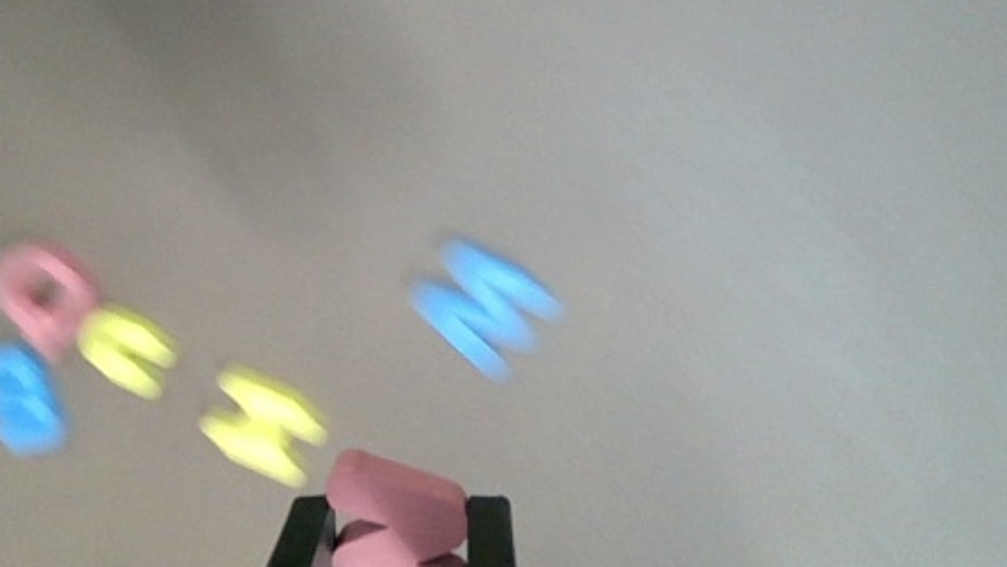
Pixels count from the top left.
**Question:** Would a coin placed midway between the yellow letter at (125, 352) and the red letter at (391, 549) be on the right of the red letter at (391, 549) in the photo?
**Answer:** no

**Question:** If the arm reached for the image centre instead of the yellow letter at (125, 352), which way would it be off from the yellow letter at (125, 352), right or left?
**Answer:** right

